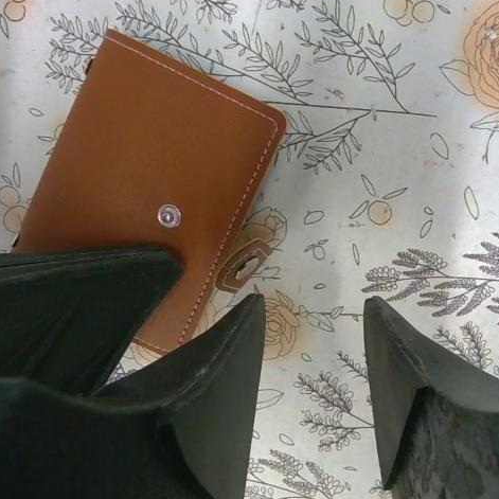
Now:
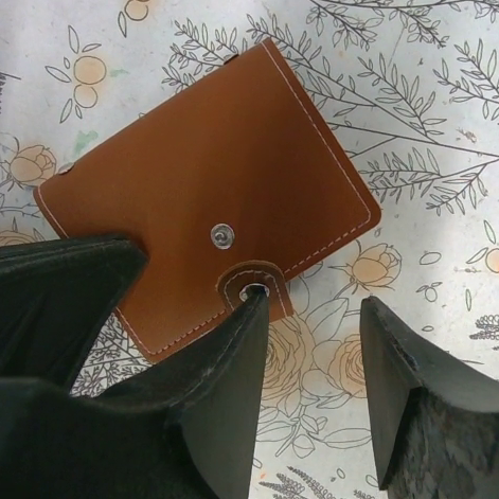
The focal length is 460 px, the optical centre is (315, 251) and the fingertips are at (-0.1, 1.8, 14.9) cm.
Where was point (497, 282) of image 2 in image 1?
[382, 234]
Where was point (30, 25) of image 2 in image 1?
out of view
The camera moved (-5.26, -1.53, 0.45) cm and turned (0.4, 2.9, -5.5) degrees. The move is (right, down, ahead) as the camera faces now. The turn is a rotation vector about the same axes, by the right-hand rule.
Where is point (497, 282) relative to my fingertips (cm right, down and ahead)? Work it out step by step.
In image 1: (382, 234)
Lens distortion: small
Corrected for the turn = (382, 234) rotated by (-0.4, -2.9, 5.5) degrees = (360, 243)
Parallax in x = 360 − 497 = -137 px
Pixels from centre = 360 − 315 = 45 px
Depth = (focal length × move right − pixels from centre × move ahead) ÷ parallax = (460 × (-5.26) − 45 × 0.45) ÷ (-137) = (-2419.6 − 20.25) ÷ (-137) = -2439.85 ÷ (-137) = 17.8 cm
Right of the camera = (x − centre x) × depth ÷ focal length = (497 − 315) × 17.8 ÷ 460 = 7.0 cm
Down from the camera = (y − centre y) × depth ÷ focal length = (282 − 251) × 17.8 ÷ 460 = 1.2 cm
From the fingertips = (right, down, depth) − fingertips = (7.0, 1.2, 17.8) − (-0.1, 1.8, 14.9) = (7.1, -0.6, 2.9) cm
Between the fingers? no
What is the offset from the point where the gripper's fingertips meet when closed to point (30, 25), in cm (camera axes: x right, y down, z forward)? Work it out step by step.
In image 1: out of view, so can't triangulate
Estimated depth ≈ 17.5 cm
Right of the camera ≈ -11.0 cm
Down from the camera ≈ -8.7 cm
From the fingertips = (right, down, depth) − fingertips = (-11.0, -8.7, 17.5) − (-0.1, 1.8, 14.9) = (-10.9, -10.5, 2.6) cm
Between the fingers? no
